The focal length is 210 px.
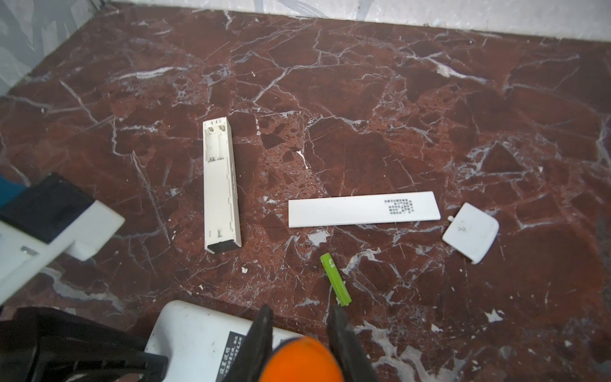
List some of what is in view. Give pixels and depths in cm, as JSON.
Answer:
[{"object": "small curved cover", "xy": [471, 231], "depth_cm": 20.3}]

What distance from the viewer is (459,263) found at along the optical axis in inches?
7.79

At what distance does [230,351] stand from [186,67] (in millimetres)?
379

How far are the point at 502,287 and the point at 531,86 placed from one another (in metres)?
0.265

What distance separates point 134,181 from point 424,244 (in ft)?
1.085

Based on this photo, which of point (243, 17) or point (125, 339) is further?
point (243, 17)

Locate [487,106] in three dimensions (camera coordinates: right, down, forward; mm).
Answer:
(242, -103, 274)

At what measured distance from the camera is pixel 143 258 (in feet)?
0.721

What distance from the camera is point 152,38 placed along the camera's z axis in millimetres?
394

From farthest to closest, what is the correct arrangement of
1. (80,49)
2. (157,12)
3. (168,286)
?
(157,12), (80,49), (168,286)

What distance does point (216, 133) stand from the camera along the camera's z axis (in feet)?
0.844

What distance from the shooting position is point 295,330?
18.4 cm

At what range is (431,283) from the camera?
0.193m

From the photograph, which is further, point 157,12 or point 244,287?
point 157,12

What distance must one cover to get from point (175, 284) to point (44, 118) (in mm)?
338

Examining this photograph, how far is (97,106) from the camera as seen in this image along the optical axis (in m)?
0.323

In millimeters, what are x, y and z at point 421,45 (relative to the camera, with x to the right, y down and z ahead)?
(195, -216, 336)

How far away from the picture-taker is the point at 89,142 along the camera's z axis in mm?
293
